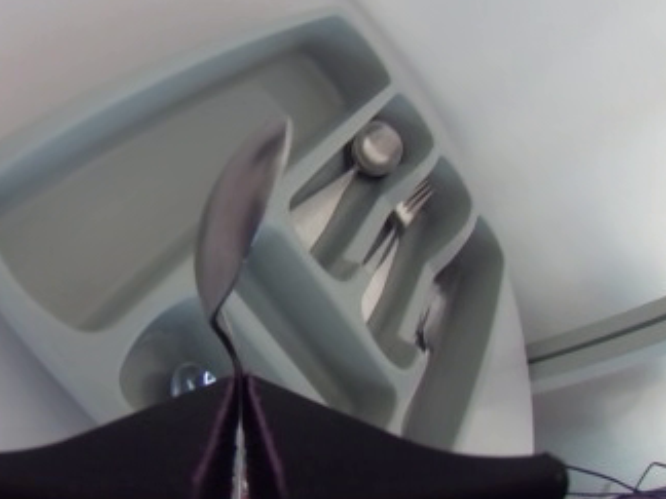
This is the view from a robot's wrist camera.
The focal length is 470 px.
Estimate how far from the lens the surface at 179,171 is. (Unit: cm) 24.6 cm
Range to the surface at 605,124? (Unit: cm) 58.8 cm
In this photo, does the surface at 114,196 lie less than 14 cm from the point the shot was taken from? no
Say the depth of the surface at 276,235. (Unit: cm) 22.1 cm
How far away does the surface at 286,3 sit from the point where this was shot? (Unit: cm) 43.1 cm
